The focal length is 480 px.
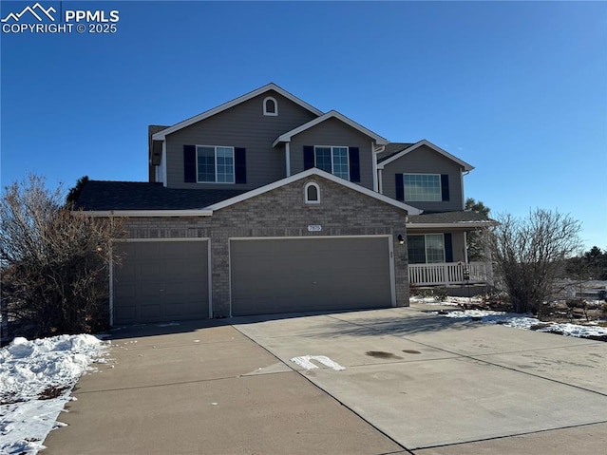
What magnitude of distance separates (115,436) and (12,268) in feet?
23.3

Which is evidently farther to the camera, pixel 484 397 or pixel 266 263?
pixel 266 263

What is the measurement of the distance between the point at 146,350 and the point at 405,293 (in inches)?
356

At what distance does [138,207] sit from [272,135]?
22.3 ft

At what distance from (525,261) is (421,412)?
29.7ft

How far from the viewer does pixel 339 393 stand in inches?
237

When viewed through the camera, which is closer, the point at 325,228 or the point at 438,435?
the point at 438,435

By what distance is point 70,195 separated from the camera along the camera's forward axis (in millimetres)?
26528

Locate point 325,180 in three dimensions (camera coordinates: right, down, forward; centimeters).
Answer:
(69, -149, 1501)

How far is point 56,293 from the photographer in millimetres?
10732

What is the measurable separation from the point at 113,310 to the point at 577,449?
458 inches

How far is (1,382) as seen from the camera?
6743mm

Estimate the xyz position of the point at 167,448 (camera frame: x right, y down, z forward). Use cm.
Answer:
(-126, 204, 442)

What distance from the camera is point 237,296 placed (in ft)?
46.5

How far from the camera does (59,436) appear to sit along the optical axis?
4.76 meters

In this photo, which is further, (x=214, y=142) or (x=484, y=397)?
(x=214, y=142)

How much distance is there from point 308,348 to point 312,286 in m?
5.83

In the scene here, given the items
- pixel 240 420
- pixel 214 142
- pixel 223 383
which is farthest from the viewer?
pixel 214 142

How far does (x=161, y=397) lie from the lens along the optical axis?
6092mm

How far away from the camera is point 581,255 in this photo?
41.9 ft

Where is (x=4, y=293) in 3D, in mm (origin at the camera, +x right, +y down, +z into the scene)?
(-6660, 1457, 10640)

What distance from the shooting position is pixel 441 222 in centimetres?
2054

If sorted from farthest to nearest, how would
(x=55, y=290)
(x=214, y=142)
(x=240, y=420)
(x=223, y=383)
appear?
(x=214, y=142) → (x=55, y=290) → (x=223, y=383) → (x=240, y=420)
